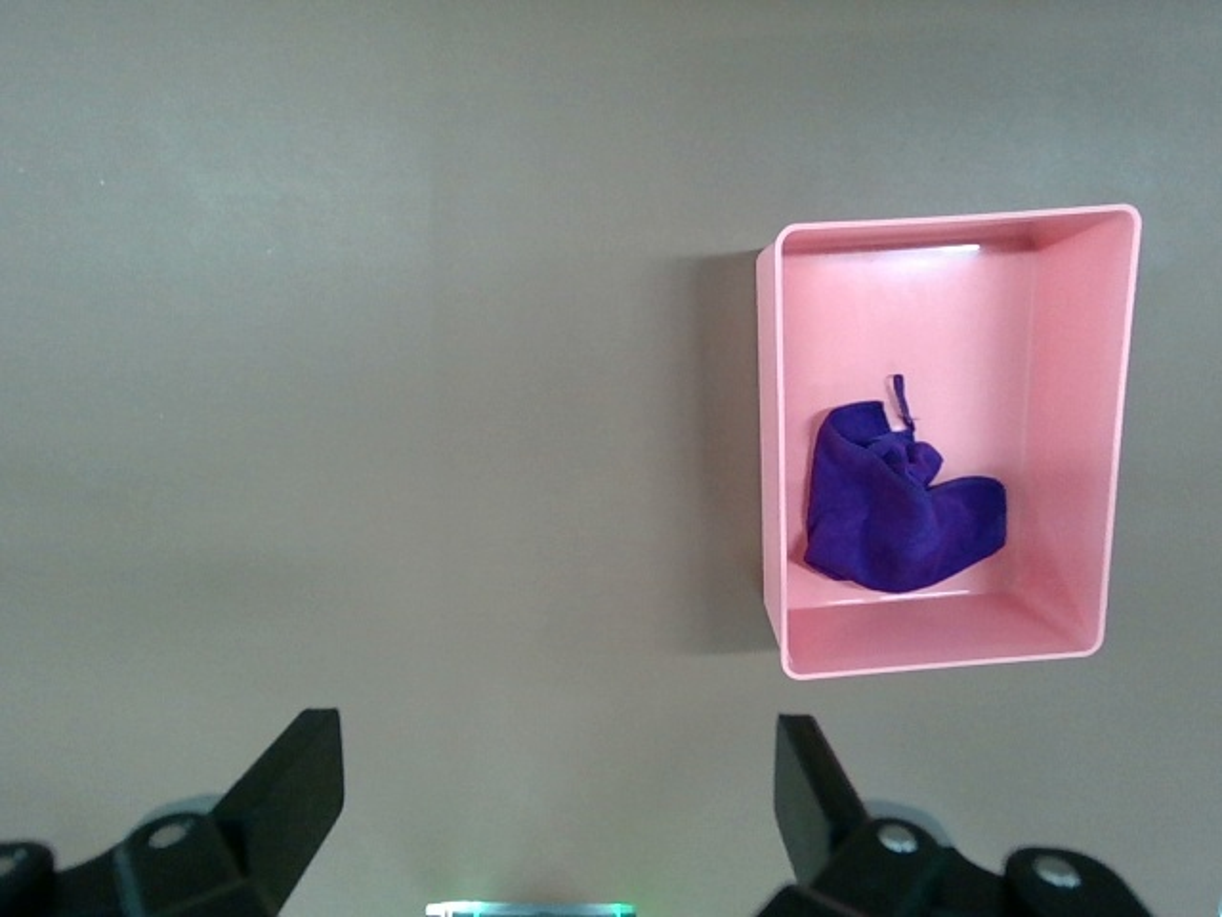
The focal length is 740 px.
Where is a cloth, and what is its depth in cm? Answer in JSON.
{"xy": [888, 514], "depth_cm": 57.5}
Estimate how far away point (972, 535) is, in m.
0.60
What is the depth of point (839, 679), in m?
0.65
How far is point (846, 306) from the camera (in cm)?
57.8
